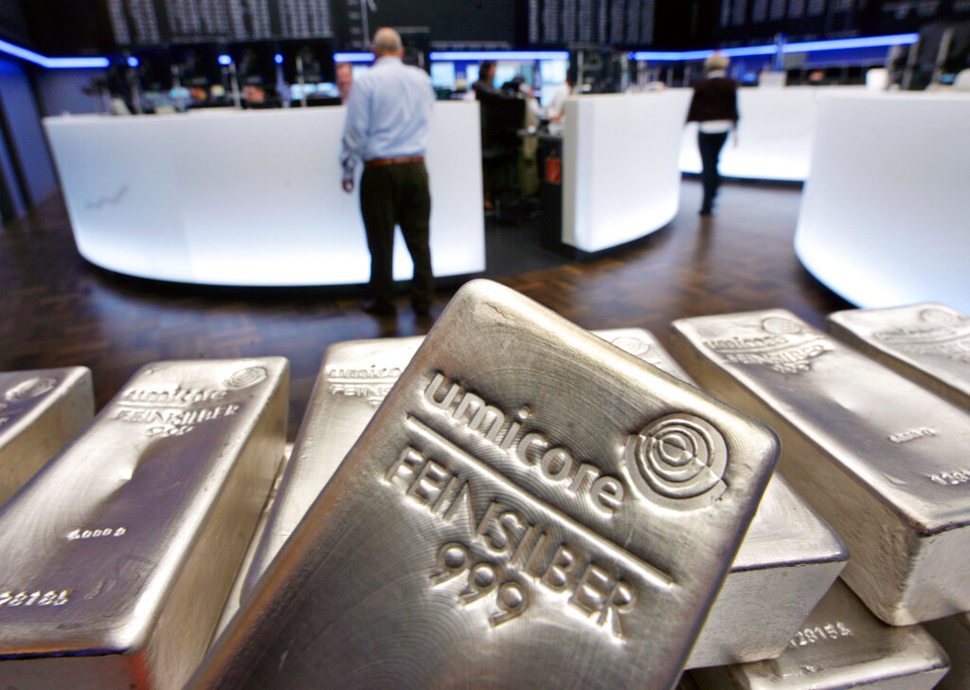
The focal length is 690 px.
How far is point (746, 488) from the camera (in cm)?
102.1
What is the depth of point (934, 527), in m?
1.266
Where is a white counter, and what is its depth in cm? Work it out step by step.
Position in the image: (249, 195)
Opposite edges: (63, 188), (478, 207)
Size in the image = √((478 - 63)² + (207 - 188)²) = 415 px
Actual size ≈ 291.7 cm
Depth = focal length × actual size / size in the image = 690 × 291.7 / 415 = 485.0 cm
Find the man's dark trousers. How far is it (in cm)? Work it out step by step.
Position in the image: (402, 210)
Opposite edges: (392, 164), (417, 310)
Size in the image = √((417 - 392)² + (310 - 164)²) = 148 px
Actual size ≈ 93.0 cm
Depth = focal length × actual size / size in the image = 690 × 93.0 / 148 = 433.6 cm
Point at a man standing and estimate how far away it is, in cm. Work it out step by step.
Position in the image: (391, 168)
Opposite edges: (383, 28), (395, 312)
Size in the image = √((395 - 383)² + (312 - 28)²) = 284 px
Actual size ≈ 170.7 cm
Depth = focal length × actual size / size in the image = 690 × 170.7 / 284 = 414.7 cm
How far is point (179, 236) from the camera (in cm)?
491.0
